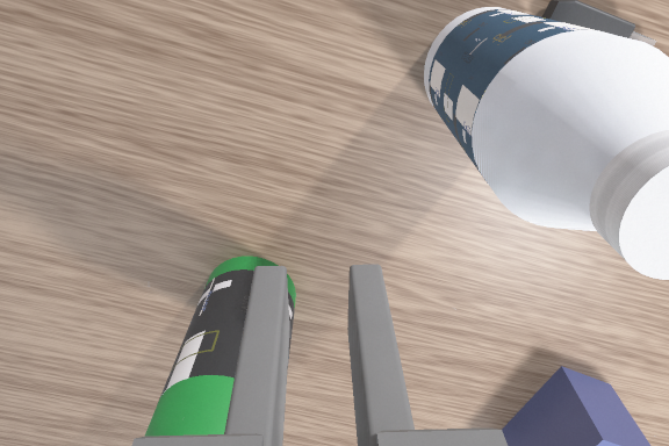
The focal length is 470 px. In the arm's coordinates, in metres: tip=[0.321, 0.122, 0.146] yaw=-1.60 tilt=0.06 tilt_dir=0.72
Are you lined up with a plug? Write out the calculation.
Plug: pixel (592, 19)
Where the gripper would land: (327, 106)
Error right in the picture ≈ 0.119 m
Error up in the picture ≈ 0.043 m
Picture right, in the arm's axes = (cos(yaw), sin(yaw)) = (cos(-1.60), sin(-1.60)) = (-0.029, -1.000)
Picture up, in the arm's axes = (-sin(yaw), cos(yaw)) = (1.000, -0.029)
Move = error right * picture right + error up * picture up = 0.119 * (-0.029, -1.000) + 0.043 * (1.000, -0.029) = (0.040, -0.120) m
Target = tip + move = (0.321, 0.122) + (0.040, -0.120) = (0.361, 0.002) m
Distance to move = sqrt(0.040^2 + (-0.120)^2) = 0.126 m
Lined up (within 0.02 m)? 0.126 >= 0.02, so no
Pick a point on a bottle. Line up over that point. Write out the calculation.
Bottle: pixel (576, 131)
Where the gripper would land: (327, 106)
Error right in the picture ≈ 0.062 m
Error up in the picture ≈ 0.029 m (measured parallel to the ground, though from here the point appears below the landing spot)
Picture right, in the arm's axes = (cos(yaw), sin(yaw)) = (cos(-1.60), sin(-1.60)) = (-0.029, -1.000)
Picture up, in the arm's axes = (-sin(yaw), cos(yaw)) = (1.000, -0.029)
Move = error right * picture right + error up * picture up = 0.062 * (-0.029, -1.000) + 0.029 * (1.000, -0.029) = (0.027, -0.063) m
Target = tip + move = (0.321, 0.122) + (0.027, -0.063) = (0.348, 0.059) m
Distance to move = sqrt(0.027^2 + (-0.063)^2) = 0.069 m
Lined up before moving (within 0.02 m)? 0.069 >= 0.02, so no
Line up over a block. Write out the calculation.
Block: pixel (576, 443)
Where the gripper would land: (327, 106)
Error right in the picture ≈ 0.157 m
Error up in the picture ≈ -0.200 m
Picture right, in the arm's axes = (cos(yaw), sin(yaw)) = (cos(-1.60), sin(-1.60)) = (-0.029, -1.000)
Picture up, in the arm's axes = (-sin(yaw), cos(yaw)) = (1.000, -0.029)
Move = error right * picture right + error up * picture up = 0.157 * (-0.029, -1.000) + (-0.200) * (1.000, -0.029) = (-0.205, -0.151) m
Target = tip + move = (0.321, 0.122) + (-0.205, -0.151) = (0.116, -0.029) m
Distance to move = sqrt((-0.205)^2 + (-0.151)^2) = 0.255 m
Lined up before moving (within 0.02 m)? 0.255 >= 0.02, so no
